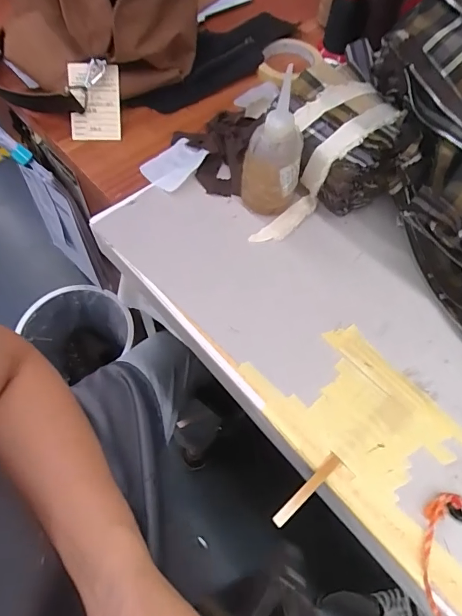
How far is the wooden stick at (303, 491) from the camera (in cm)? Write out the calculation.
Edge pixels: (337, 456), (274, 525)
Actual size ~ 8.1 cm
Size in the image = sqrt((337 - 274)**2 + (525 - 456)**2) = 93 px
Focal length ~ 430 px
Distance from the camera = focal length * actual size / size in the image = 430 * 8.1 / 93 = 37.5 cm
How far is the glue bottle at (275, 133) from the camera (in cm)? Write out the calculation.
Edge pixels: (289, 65), (267, 215)
Actual size ~ 17.2 cm
Size in the image = sqrt((289 - 267)**2 + (215 - 65)**2) = 152 px
Distance from the camera = focal length * actual size / size in the image = 430 * 17.2 / 152 = 48.7 cm
